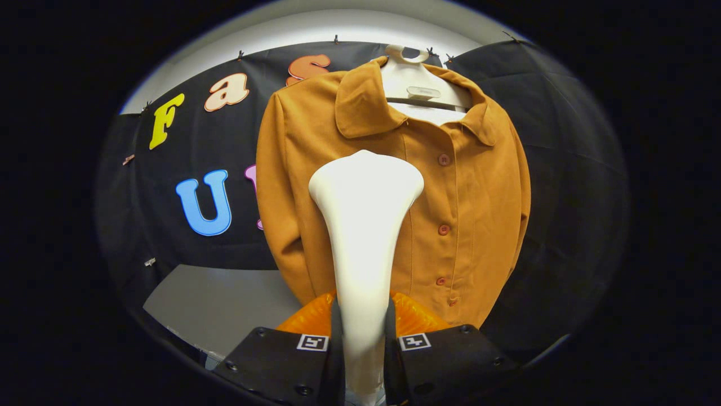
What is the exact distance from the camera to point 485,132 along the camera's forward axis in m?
0.193

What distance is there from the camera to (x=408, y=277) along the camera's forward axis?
9.14 inches

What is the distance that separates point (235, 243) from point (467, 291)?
2.726 ft

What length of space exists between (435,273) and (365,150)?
20.6cm

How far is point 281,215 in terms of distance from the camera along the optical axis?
7.87 inches

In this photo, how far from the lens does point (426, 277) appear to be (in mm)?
233

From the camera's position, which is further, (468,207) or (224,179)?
(224,179)

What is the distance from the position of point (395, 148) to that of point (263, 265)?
79.1cm

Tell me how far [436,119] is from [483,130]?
7.6 centimetres

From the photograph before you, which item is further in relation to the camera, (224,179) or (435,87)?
(224,179)

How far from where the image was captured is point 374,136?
18.6 cm

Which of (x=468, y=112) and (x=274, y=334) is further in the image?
(x=468, y=112)

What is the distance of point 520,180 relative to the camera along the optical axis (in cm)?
21.7

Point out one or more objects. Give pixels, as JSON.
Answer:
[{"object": "white hanger", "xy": [414, 73]}]

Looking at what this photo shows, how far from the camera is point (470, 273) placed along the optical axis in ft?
0.779

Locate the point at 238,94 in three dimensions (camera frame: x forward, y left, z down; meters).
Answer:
(0.465, 0.517, -0.547)

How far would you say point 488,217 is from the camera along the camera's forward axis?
0.731 ft

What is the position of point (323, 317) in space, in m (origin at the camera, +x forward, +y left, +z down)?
(0.094, 0.025, 0.076)
